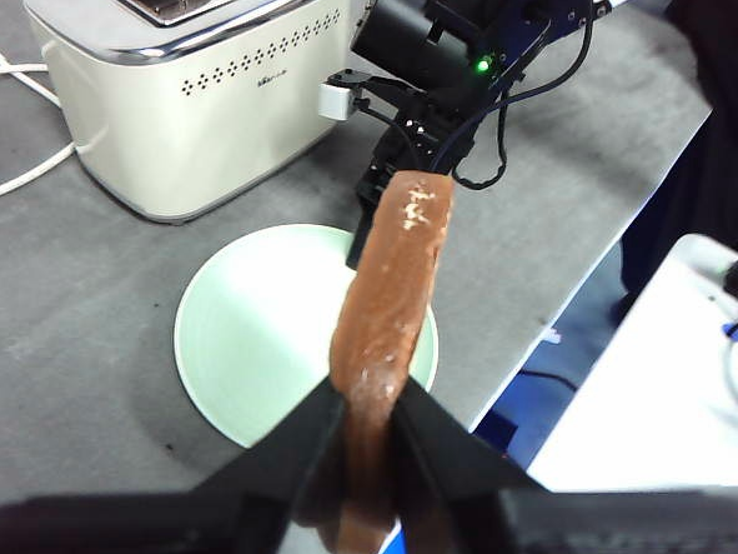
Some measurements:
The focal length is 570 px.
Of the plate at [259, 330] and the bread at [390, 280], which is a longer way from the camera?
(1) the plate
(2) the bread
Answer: (1)
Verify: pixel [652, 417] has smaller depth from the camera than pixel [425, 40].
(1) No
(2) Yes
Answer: (1)
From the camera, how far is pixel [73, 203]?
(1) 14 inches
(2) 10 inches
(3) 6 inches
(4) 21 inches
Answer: (4)
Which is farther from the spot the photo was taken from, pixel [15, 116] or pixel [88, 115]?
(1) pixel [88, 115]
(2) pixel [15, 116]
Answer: (2)
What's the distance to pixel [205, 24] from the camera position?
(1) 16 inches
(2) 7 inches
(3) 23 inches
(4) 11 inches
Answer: (1)
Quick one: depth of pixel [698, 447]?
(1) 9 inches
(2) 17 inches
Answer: (2)
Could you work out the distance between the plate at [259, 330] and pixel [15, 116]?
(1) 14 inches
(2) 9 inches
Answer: (1)
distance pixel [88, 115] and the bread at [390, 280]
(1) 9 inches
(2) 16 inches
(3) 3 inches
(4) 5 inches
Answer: (2)
